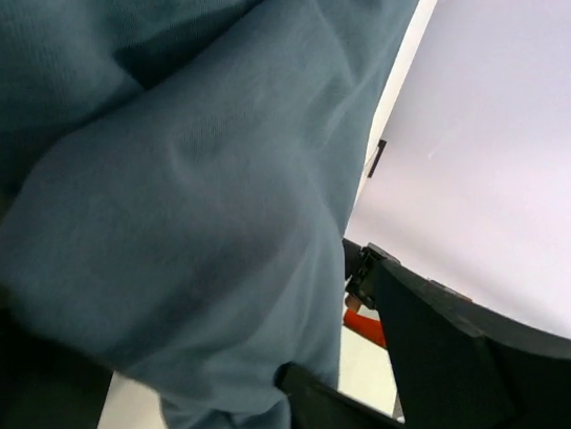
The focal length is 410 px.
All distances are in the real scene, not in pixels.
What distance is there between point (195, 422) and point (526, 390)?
11.4cm

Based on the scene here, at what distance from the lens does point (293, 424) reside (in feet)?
0.54

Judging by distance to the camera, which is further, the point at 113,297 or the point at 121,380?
the point at 121,380

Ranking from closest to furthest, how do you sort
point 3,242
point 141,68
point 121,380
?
point 3,242, point 141,68, point 121,380

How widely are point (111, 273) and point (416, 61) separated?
2.514ft

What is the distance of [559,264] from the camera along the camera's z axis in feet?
2.69

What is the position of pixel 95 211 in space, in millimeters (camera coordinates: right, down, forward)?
(-36, -1, 76)

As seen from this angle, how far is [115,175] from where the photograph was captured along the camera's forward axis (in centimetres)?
7.8

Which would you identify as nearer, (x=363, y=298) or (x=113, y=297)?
(x=113, y=297)

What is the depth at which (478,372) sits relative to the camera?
8.1 centimetres

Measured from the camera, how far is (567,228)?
784 millimetres

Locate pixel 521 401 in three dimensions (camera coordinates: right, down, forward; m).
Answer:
(0.039, 0.031, 0.068)

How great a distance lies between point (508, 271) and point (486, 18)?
0.51m

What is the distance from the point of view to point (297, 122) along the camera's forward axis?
0.415 feet

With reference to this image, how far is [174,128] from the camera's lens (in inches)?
3.44

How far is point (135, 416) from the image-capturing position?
0.730 ft

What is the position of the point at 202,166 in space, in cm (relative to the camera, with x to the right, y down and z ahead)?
(-2.0, -1.1, 9.7)

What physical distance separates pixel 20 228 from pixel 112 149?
2.2cm

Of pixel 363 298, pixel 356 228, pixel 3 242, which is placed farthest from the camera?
pixel 356 228

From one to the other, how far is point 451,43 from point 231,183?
721 millimetres

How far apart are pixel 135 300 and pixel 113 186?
0.03 metres

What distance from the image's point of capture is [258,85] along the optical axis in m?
0.10

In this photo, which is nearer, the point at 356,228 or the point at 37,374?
the point at 37,374
